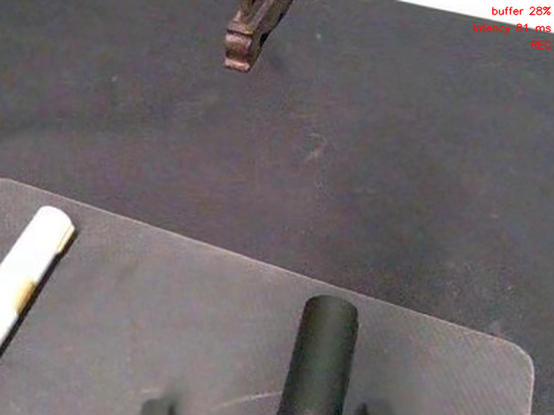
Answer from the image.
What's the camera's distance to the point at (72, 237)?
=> roughly 8.7in
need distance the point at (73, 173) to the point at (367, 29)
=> roughly 7.2in
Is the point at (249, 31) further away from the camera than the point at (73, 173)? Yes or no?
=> yes
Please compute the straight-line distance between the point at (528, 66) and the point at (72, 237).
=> roughly 9.6in
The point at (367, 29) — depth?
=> roughly 13.0in
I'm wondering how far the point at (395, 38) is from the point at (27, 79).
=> roughly 7.7in
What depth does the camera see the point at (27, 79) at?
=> roughly 11.3in
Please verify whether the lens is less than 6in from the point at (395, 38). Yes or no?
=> no
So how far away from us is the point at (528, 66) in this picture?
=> roughly 12.3in
